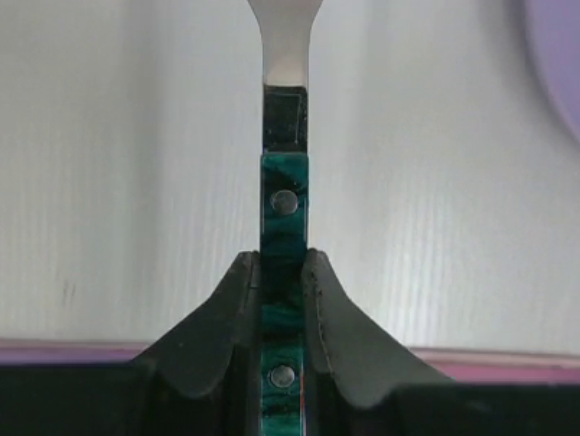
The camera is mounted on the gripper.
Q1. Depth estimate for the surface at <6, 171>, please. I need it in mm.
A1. Depth: 248mm.

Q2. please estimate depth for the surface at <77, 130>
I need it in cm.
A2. The camera is 24.8cm from the surface at <77, 130>.

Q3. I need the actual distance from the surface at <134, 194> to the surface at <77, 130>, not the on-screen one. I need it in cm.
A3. roughly 3.8cm

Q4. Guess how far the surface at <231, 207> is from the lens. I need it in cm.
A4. Its depth is about 26.2cm.

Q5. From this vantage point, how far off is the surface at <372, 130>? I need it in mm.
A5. About 264mm from the camera.

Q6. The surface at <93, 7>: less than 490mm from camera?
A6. yes

